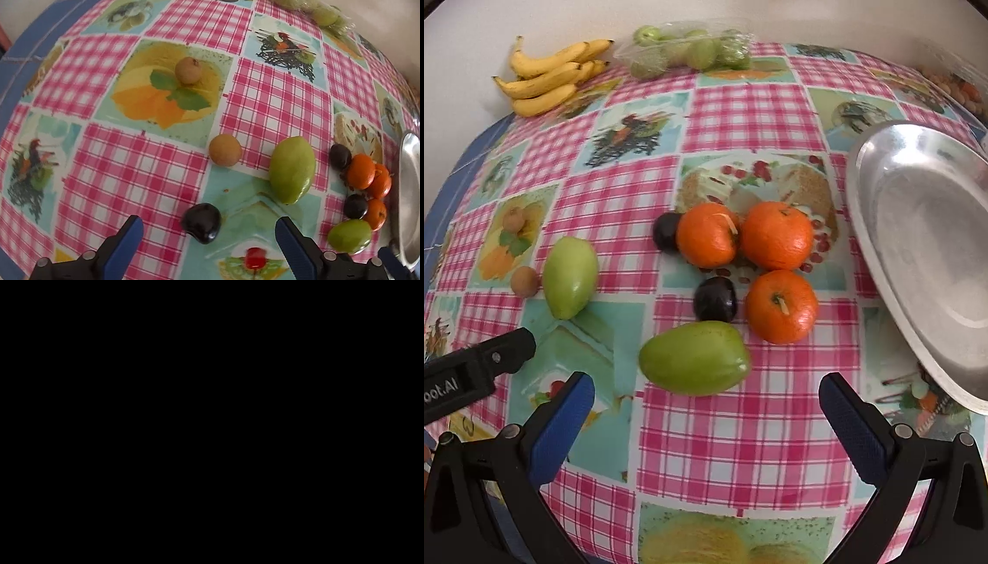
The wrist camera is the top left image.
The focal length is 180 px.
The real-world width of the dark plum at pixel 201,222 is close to one inch.
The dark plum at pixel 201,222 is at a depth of five inches.
